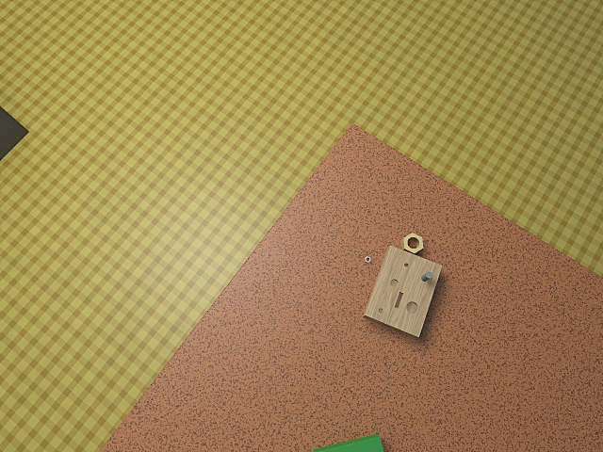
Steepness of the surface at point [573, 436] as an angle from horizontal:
0 degrees
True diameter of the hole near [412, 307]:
2 centimetres
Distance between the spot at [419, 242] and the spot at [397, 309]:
13 centimetres
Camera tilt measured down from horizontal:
72 degrees
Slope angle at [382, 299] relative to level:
0 degrees
